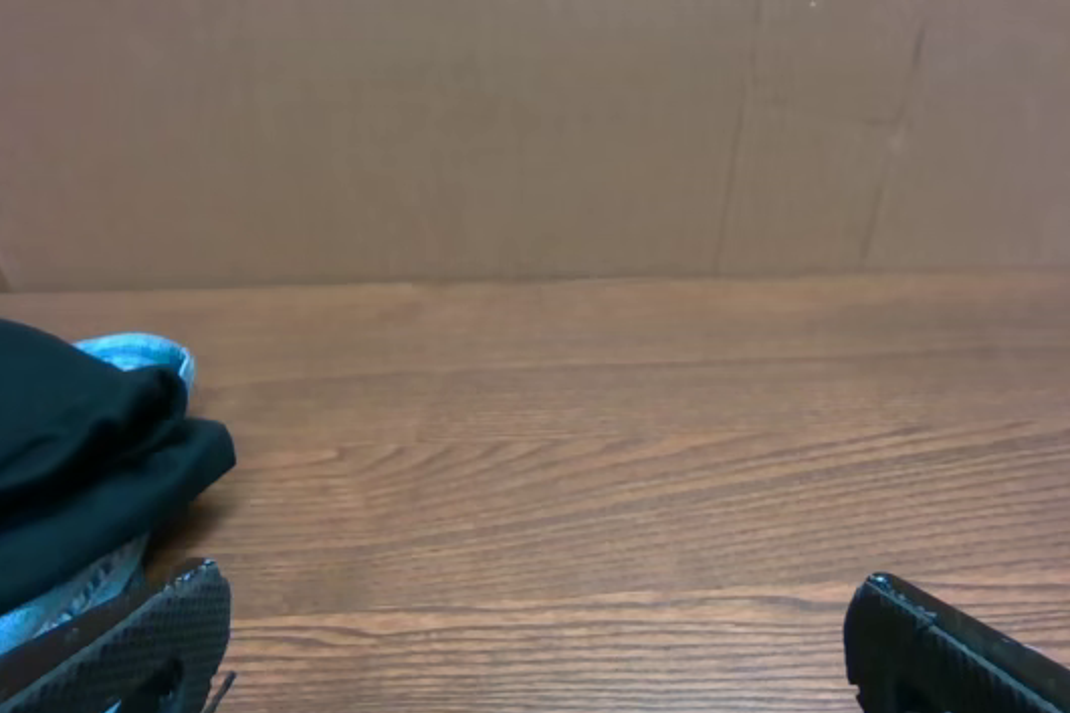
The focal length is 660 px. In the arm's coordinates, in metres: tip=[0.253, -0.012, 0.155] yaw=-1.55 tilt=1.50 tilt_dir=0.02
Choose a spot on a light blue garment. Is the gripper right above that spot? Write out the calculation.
Light blue garment: pixel (126, 350)
Spot straight below the gripper: below the image
Error right in the image ≈ -0.241 m
Error up in the image ≈ 0.262 m
Image right, in the arm's axes = (cos(yaw), sin(yaw)) = (cos(-1.55), sin(-1.55)) = (0.021, -1.000)
Image up, in the arm's axes = (-sin(yaw), cos(yaw)) = (1.000, 0.021)
Move = error right × image right + error up × image up = -0.241 × (0.021, -1.000) + 0.262 × (1.000, 0.021) = (0.257, 0.247) m
Goal = tip + move = (0.253, -0.012) + (0.257, 0.247) = (0.510, 0.235) m
Distance to move = √(0.257² + 0.247²) = 0.356 m
Lined up (within 0.02 m)? 0.356 ≥ 0.02, so no
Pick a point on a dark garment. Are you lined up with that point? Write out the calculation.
Dark garment: pixel (53, 453)
Spot straight below the gripper: below the image
Error right in the image ≈ -0.191 m
Error up in the image ≈ 0.136 m
Image right, in the arm's axes = (cos(yaw), sin(yaw)) = (cos(-1.55), sin(-1.55)) = (0.021, -1.000)
Image up, in the arm's axes = (-sin(yaw), cos(yaw)) = (1.000, 0.021)
Move = error right × image right + error up × image up = -0.191 × (0.021, -1.000) + 0.136 × (1.000, 0.021) = (0.132, 0.194) m
Goal = tip + move = (0.253, -0.012) + (0.132, 0.194) = (0.385, 0.182) m
Distance to move = √(0.132² + 0.194²) = 0.235 m
Lined up (within 0.02 m)? 0.235 ≥ 0.02, so no
